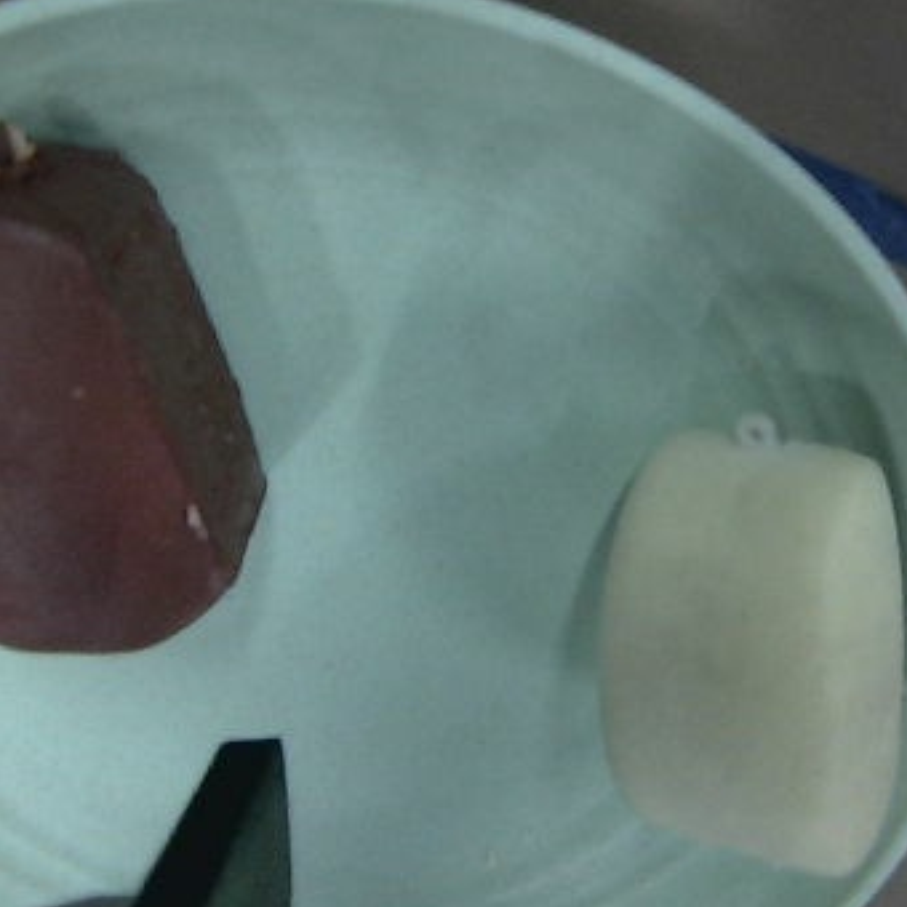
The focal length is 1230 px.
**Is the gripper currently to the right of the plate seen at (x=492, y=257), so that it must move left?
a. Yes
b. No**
a. Yes

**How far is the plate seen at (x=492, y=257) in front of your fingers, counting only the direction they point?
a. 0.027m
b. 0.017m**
a. 0.027m

